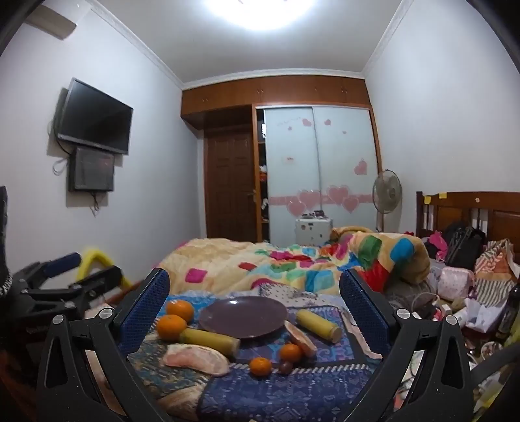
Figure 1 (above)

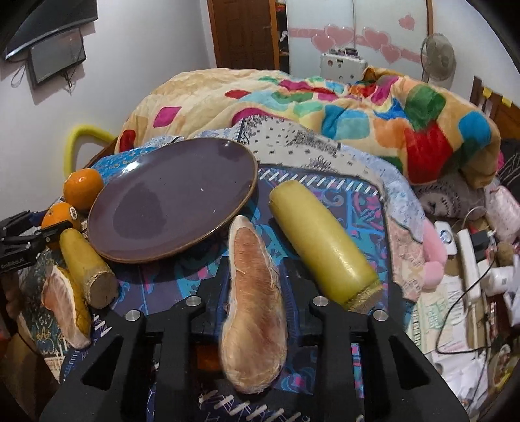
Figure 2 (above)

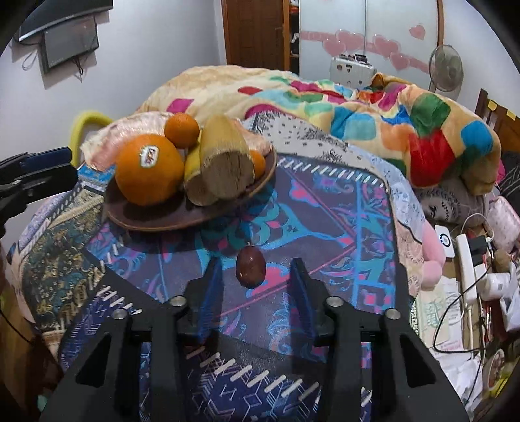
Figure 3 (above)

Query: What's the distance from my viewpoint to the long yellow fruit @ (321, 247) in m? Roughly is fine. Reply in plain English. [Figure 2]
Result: 0.1 meters, roughly.
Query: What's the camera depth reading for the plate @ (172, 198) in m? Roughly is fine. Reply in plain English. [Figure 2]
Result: 0.2 meters, roughly.
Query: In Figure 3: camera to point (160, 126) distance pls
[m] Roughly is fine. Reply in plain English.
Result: Close to 0.2 meters.
